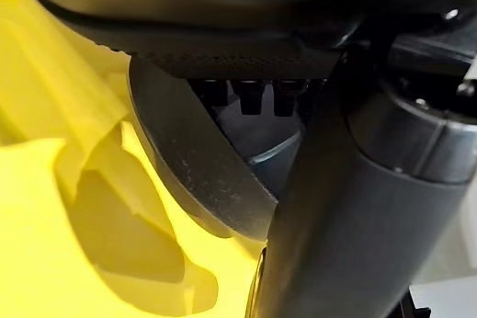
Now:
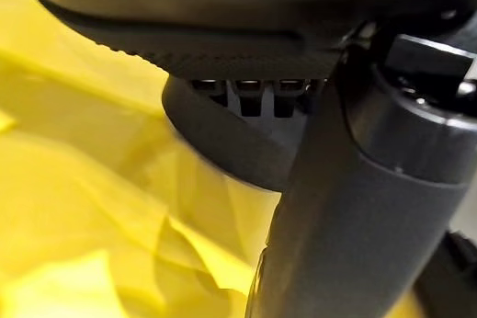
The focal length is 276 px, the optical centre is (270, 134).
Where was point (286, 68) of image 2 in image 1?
on the gripper
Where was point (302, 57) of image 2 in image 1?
on the gripper
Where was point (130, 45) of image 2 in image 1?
on the gripper
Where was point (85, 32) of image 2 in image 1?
on the gripper
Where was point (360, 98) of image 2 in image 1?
on the gripper
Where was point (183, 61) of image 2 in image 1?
on the gripper
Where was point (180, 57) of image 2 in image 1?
on the gripper
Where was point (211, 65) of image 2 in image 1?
on the gripper
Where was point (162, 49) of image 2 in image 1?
on the gripper
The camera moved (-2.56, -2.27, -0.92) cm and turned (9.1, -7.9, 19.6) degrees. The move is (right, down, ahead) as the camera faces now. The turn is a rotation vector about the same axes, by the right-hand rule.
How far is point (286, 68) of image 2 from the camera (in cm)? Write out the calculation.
Same point in image 1: it moves with the camera, so can't triangulate
Estimated depth ~ 7.4 cm
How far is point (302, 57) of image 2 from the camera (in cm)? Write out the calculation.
Same point in image 1: it moves with the camera, so can't triangulate
Estimated depth ~ 6.7 cm
